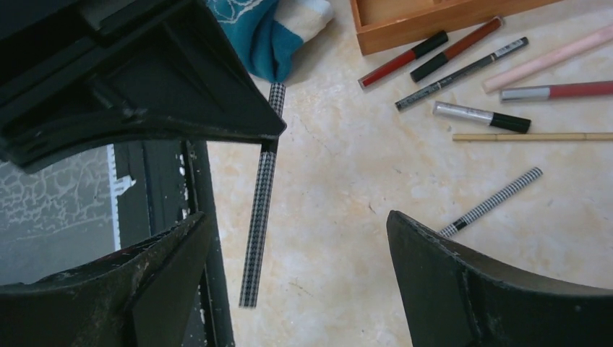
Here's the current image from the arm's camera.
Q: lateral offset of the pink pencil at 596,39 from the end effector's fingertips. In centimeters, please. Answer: right by 28.2 cm
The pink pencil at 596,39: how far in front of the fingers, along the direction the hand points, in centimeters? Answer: 20.9 cm
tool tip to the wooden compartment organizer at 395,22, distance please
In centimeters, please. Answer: 25.8 cm
